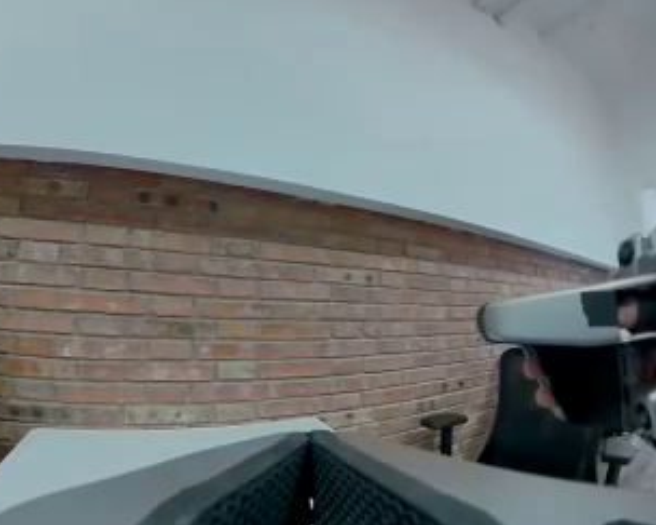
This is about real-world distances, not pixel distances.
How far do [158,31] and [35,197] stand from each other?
0.553 meters

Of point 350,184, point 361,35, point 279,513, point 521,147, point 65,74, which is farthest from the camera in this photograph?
point 521,147

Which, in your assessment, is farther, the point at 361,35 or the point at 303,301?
the point at 361,35

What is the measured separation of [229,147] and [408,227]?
0.746 metres

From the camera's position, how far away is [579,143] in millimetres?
2138

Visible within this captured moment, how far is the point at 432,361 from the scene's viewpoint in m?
1.238

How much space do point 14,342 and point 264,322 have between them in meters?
0.679

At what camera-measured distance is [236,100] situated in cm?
82.4

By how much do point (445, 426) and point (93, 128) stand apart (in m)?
1.377

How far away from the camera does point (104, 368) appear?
0.701 meters

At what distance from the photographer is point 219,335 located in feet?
2.818

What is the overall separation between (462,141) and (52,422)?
5.622 feet

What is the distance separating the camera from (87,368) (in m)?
0.679

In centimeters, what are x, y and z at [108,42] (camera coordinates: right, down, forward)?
(-55.7, -58.4, 66.2)

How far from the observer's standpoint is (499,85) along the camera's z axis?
5.212 feet

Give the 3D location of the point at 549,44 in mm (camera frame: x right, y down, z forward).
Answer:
(1888, -1880, 2233)

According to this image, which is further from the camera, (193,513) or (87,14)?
(87,14)

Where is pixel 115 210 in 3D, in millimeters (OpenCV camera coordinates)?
(-561, -145, 767)

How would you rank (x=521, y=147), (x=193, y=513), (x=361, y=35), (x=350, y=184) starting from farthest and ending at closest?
(x=521, y=147) → (x=361, y=35) → (x=350, y=184) → (x=193, y=513)

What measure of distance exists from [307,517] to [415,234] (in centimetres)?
124.6

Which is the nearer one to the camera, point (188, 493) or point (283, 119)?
point (188, 493)

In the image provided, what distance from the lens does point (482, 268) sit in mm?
1474

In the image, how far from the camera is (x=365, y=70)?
108.5 centimetres
